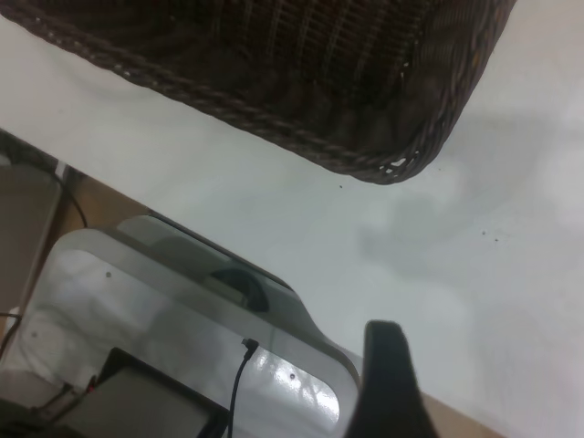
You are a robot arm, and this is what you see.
The camera sees the basket at (274, 64) at a depth of 0.393 m.
The scene depth at the surface at (32, 178) is 1.338 m.
The surface at (567, 197) lies at roughly 0.381 m from the camera.
The camera sees the surface at (453, 263) at a depth of 0.401 m.
